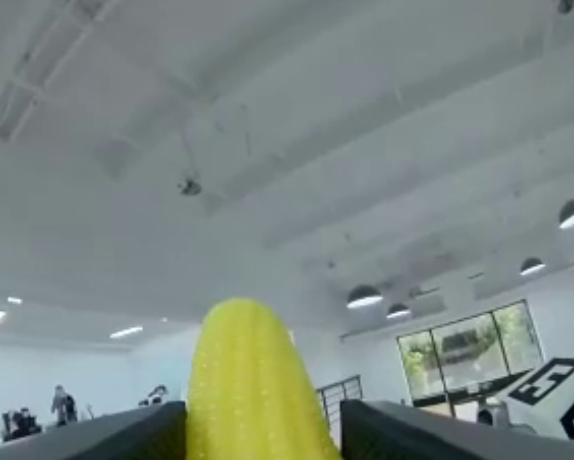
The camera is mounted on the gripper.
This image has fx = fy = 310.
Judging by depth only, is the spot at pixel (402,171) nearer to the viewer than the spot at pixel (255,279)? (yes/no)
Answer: Yes
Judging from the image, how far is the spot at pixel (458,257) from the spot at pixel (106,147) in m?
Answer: ~6.93 m
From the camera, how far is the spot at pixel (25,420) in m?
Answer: ~2.53 m
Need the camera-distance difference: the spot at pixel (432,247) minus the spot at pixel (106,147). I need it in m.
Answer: ~3.26 m
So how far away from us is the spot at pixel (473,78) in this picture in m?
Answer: ~2.87 m
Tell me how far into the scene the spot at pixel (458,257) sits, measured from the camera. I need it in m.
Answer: ~6.52 m
